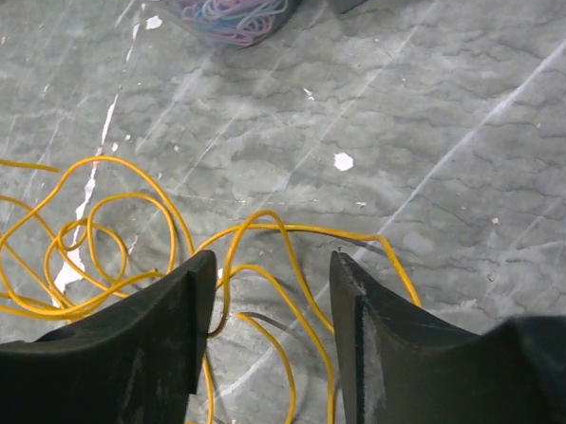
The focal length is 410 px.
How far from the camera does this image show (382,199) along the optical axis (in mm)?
147

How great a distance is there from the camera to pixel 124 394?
6.8cm

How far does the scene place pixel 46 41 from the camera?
0.711 ft

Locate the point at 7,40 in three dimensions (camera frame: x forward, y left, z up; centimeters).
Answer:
(22.9, 15.4, 9.6)

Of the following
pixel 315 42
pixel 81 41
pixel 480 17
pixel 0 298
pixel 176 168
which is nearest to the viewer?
pixel 480 17

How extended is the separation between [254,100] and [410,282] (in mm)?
93

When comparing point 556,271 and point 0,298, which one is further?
point 0,298

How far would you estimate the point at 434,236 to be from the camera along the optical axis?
0.140m

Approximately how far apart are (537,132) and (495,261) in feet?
0.142

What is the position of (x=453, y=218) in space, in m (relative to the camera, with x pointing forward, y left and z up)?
(0.138, -0.058, -0.002)

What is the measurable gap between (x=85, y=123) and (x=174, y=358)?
0.498 ft

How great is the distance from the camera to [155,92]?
188mm

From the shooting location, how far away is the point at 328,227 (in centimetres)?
15.5

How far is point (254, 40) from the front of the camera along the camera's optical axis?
0.164 meters

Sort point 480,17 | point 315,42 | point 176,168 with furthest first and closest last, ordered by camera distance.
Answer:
point 176,168
point 315,42
point 480,17

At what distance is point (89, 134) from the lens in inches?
8.01

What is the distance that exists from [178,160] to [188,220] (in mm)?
27

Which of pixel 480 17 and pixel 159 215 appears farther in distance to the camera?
pixel 159 215

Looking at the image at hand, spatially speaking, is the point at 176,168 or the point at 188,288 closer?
the point at 188,288

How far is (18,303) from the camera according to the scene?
213 millimetres

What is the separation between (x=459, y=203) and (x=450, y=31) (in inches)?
2.32

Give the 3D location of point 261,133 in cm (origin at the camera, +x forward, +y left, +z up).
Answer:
(16.7, 0.9, 3.2)

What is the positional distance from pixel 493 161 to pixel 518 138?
10 millimetres
